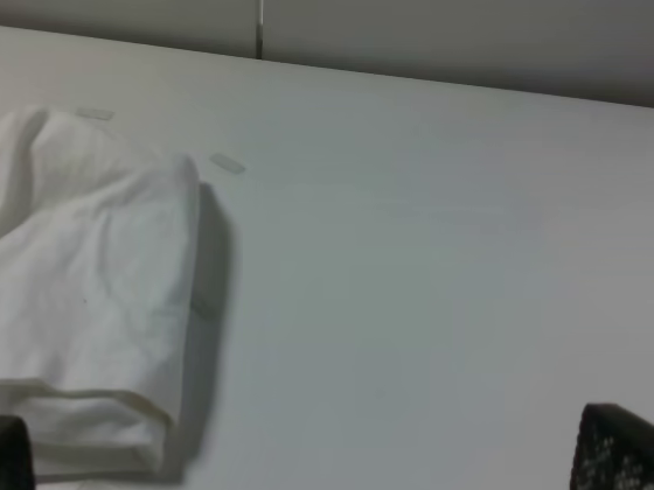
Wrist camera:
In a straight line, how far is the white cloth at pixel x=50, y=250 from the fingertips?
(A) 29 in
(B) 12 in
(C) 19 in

B

